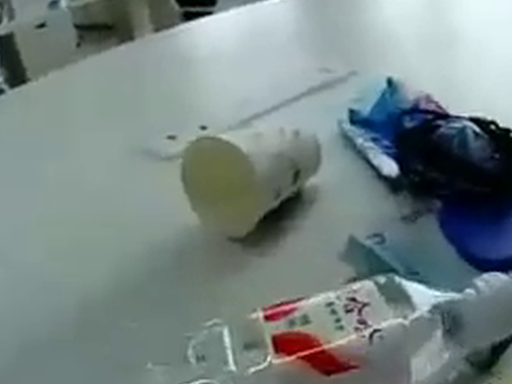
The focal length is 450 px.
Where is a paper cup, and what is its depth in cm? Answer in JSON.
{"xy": [237, 174], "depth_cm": 26.8}
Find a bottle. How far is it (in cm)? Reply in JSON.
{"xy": [340, 361], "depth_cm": 14.5}
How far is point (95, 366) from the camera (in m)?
0.228
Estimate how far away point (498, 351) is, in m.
0.182
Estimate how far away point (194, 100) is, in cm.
54.0
